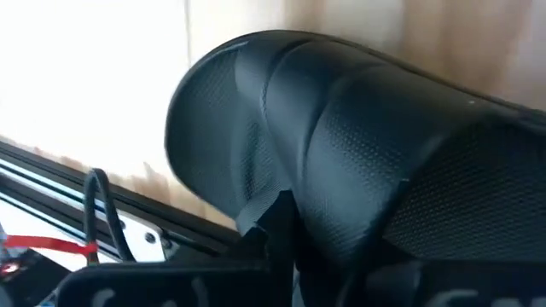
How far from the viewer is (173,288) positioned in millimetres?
35

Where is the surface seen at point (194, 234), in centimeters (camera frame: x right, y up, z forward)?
(-5.8, -5.6, 19.5)

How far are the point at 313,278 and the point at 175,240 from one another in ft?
0.465

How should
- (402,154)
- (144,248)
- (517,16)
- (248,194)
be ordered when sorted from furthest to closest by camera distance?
(144,248)
(248,194)
(517,16)
(402,154)

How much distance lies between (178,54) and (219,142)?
56 mm

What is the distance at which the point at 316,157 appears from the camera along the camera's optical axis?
81mm

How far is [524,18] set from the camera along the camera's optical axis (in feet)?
0.310

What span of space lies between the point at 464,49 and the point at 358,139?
0.232 feet

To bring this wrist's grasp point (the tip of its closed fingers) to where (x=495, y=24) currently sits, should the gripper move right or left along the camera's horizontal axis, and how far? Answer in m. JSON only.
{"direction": "right", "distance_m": 0.069}

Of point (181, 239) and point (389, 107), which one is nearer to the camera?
point (389, 107)

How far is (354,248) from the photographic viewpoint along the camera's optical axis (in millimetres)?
63

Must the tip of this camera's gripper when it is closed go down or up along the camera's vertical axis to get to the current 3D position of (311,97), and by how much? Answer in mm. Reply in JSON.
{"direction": "up", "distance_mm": 37}

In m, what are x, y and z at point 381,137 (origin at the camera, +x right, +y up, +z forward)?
(0.027, 0.005, 0.070)

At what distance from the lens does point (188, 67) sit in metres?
0.156

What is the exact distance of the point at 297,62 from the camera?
0.318ft

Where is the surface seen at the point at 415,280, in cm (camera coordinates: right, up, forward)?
(1.8, -1.6, 3.5)

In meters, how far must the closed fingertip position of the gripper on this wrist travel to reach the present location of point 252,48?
0.068

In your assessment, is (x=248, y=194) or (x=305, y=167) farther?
(x=248, y=194)

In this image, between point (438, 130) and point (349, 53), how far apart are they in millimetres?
45

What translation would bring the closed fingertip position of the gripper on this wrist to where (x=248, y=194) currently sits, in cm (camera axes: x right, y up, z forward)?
(-2.4, -0.1, 3.9)

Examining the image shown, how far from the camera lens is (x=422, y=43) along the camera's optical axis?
109mm

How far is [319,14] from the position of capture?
11.6 centimetres

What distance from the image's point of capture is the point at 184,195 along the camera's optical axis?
8.05 inches

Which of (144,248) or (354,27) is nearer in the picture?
(354,27)

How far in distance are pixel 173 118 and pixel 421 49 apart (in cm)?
12.4

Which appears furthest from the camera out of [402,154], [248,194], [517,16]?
[248,194]

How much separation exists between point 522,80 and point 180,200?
20.6 centimetres
